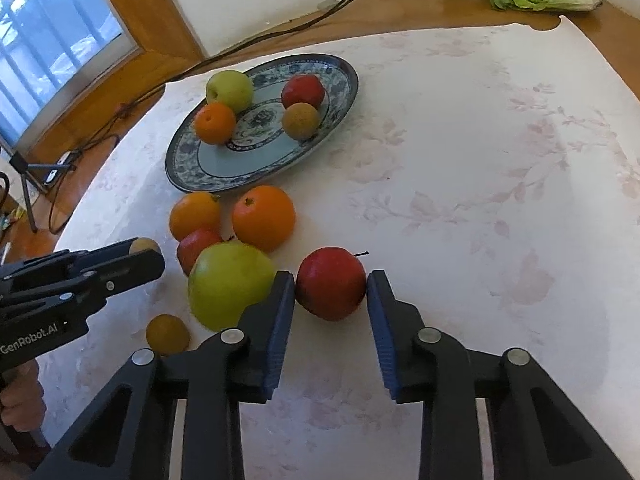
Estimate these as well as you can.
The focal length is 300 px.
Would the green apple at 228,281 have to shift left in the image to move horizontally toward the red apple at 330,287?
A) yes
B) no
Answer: B
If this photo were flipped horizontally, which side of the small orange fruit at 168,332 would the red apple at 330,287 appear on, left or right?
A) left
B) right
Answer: A
